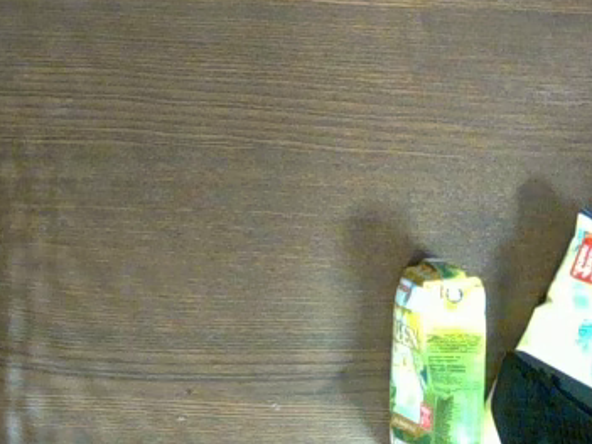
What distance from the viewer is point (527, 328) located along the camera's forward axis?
41.2 centimetres

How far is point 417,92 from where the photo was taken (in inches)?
15.67

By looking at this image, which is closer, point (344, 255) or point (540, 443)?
point (540, 443)

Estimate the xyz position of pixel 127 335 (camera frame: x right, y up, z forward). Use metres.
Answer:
(-0.119, -0.079, 0.377)

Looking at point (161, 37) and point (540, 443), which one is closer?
point (540, 443)

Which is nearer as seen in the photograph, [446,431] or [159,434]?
[446,431]

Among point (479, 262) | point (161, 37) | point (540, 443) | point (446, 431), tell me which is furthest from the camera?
point (479, 262)

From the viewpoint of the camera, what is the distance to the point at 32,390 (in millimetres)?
370

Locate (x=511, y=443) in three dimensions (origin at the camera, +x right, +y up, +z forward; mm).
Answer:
(34, -35, 95)

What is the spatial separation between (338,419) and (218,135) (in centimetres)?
21.6

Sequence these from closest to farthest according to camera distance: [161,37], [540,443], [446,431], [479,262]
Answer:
[540,443] < [446,431] < [161,37] < [479,262]

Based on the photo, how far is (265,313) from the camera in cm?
38.9

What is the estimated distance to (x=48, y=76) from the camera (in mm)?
365

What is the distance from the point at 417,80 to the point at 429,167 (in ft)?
0.207

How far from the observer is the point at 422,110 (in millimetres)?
399

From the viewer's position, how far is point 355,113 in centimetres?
39.3

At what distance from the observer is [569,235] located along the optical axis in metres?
0.414

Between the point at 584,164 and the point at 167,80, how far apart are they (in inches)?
11.93

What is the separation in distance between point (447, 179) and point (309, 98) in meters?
0.114

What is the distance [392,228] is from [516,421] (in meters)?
0.308

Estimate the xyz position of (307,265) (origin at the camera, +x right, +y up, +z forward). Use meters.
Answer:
(0.007, -0.030, 0.392)

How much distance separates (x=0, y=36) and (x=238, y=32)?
170mm

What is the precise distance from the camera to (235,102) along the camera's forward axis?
1.253ft
